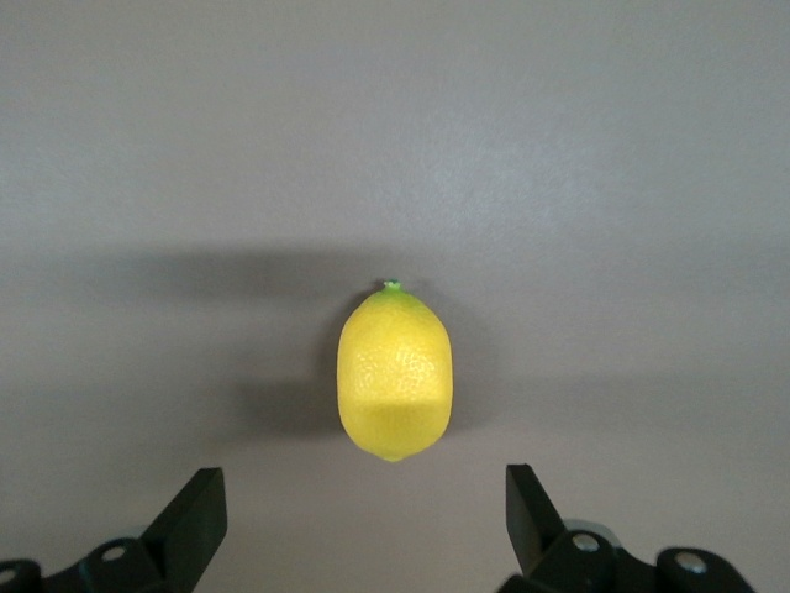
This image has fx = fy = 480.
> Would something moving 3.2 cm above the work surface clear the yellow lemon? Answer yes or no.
No.
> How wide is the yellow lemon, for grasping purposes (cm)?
Somewhere near 5.5 cm.
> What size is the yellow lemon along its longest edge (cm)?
9.4 cm or so.
